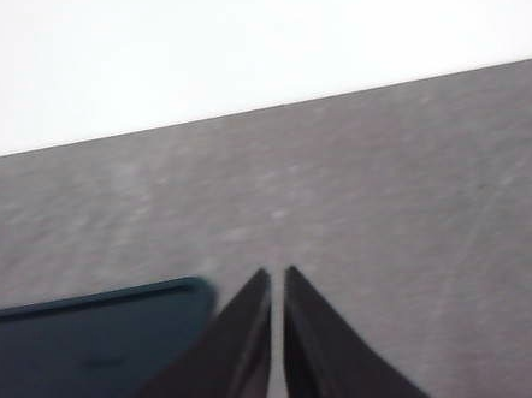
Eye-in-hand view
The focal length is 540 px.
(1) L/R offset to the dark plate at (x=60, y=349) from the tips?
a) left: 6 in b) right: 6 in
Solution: a)
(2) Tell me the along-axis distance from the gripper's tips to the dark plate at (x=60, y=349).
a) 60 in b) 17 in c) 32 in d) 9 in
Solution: d)
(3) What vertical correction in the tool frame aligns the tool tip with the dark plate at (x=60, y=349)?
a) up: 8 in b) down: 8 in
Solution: b)
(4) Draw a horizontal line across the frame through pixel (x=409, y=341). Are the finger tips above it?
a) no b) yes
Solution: b)
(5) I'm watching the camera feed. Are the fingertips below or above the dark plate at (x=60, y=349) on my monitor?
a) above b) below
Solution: a)
